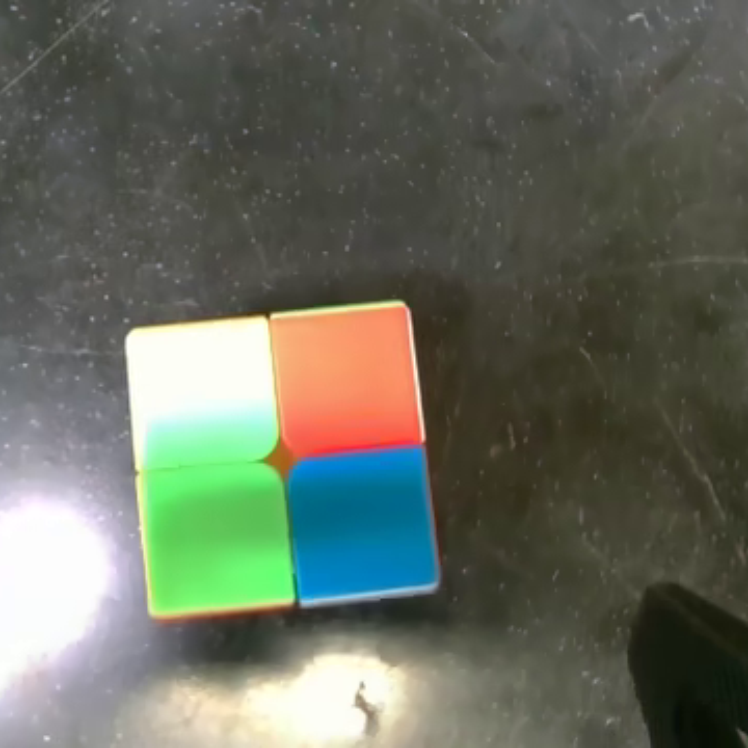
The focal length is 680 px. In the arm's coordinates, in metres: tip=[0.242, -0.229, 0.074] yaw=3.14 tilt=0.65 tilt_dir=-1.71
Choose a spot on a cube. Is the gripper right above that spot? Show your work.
Cube: pixel (281, 462)
Spot straight below the gripper: (313, 552)
Error right in the image ≈ -0.005 m
Error up in the image ≈ 0.016 m
Image right, in the arm's axes = (cos(yaw), sin(yaw)) = (cos(3.14), sin(3.14)) = (-1.000, 0.002)
Image up, in the arm's axes = (-sin(yaw), cos(yaw)) = (-0.002, -1.000)
Move = error right × image right + error up × image up = -0.005 × (-1.000, 0.002) + 0.016 × (-0.002, -1.000) = (0.005, -0.016) m
Target = tip + move = (0.242, -0.229) + (0.005, -0.016) = (0.247, -0.245) m
Distance to move = √(0.005² + (-0.016)²) = 0.017 m
Lined up (within 0.02 m)? 0.017 < 0.02, so yes
